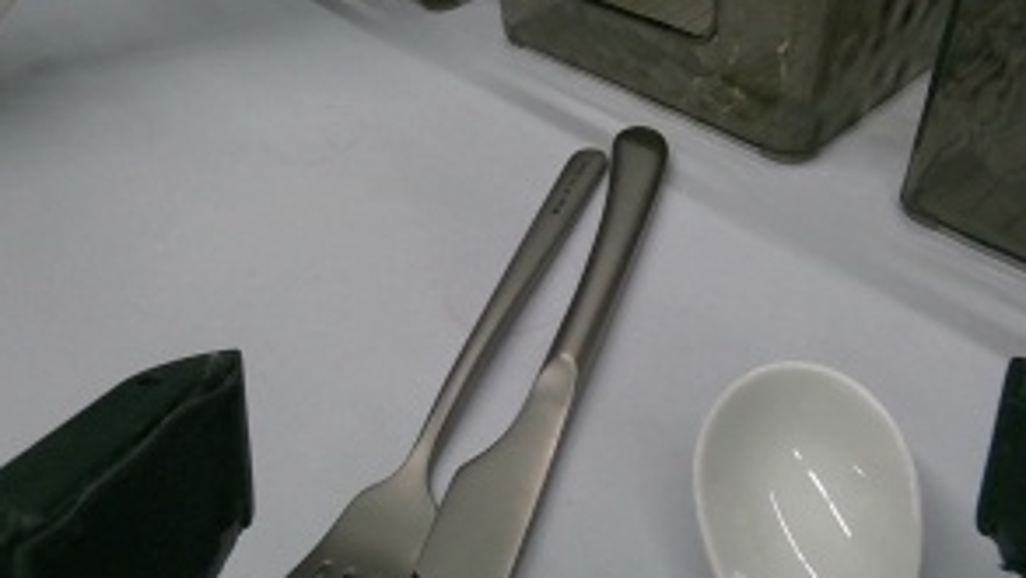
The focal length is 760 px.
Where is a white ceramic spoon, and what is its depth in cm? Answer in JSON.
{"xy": [807, 474], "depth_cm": 14.6}
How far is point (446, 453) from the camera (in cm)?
17.9
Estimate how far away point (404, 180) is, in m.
0.258
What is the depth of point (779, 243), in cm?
21.4
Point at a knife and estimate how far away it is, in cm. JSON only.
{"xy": [467, 565], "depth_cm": 15.7}
